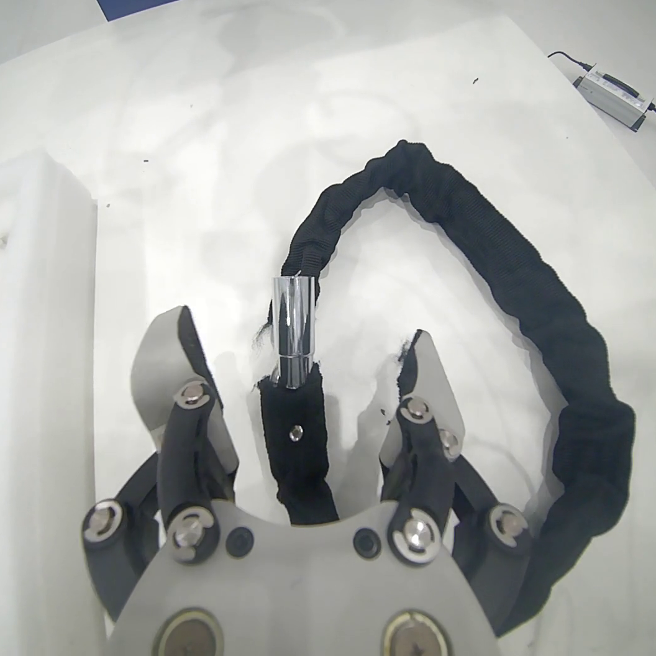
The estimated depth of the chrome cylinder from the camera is 0.131 m.
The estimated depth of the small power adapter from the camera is 0.927 m.
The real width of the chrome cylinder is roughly 0.019 m.
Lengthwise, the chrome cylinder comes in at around 0.050 m.
